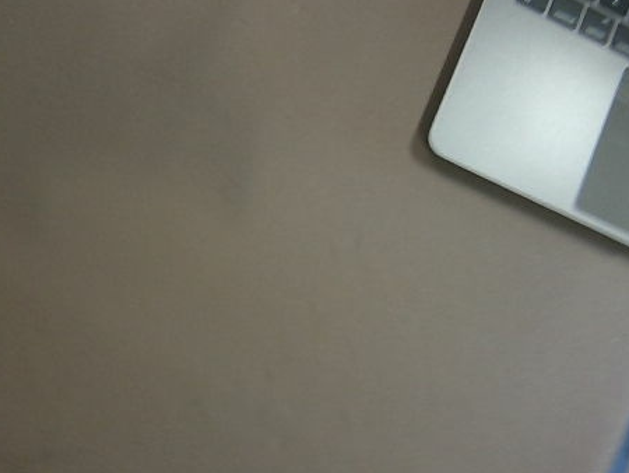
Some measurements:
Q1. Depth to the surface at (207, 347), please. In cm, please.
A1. Close to 31.4 cm.

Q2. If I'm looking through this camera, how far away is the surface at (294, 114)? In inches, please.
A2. 12.8 in.

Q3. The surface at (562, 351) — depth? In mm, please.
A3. 344 mm.

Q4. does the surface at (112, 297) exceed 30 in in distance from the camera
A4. No.

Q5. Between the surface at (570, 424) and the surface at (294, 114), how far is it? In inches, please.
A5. I get 8.4 in.

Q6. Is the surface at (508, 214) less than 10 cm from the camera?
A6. No.

